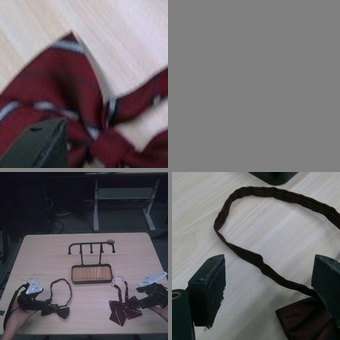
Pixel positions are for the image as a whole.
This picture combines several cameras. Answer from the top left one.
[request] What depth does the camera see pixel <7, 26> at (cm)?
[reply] 21.9 cm.
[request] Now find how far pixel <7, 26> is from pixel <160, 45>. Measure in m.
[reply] 0.086 m.
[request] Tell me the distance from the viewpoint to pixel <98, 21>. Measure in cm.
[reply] 21.3 cm.
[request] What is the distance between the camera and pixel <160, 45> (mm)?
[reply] 202 mm.
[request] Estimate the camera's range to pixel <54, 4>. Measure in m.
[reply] 0.222 m.
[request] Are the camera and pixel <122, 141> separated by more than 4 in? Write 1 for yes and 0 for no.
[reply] 1
